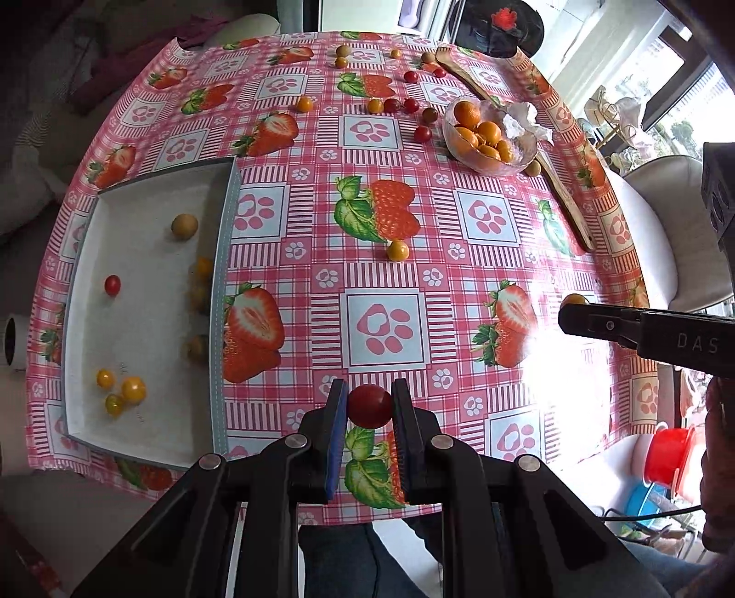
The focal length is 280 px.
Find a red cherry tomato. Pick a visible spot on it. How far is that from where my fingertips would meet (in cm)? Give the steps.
Where the fingertips would meet: at (369, 388), depth ≈ 13.1 cm
Red cherry tomato: at (370, 406), depth ≈ 11.1 cm
Forward = object depth - fingertip depth = 11.1 - 13.1 = -2.0 cm
Right of the fingertips ≈ 0.0 cm
Down from the fingertips ≈ 0.3 cm
Distance = sqrt(forward^2 + right^2 + down^2) = sqrt((-2.0)^2 + 0.0^2 + 0.3^2) = 2.0 cm
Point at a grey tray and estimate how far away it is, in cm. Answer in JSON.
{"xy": [228, 258], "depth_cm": 23.8}
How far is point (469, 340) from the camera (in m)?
0.254
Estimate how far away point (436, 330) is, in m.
0.251
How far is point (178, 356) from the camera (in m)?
0.213
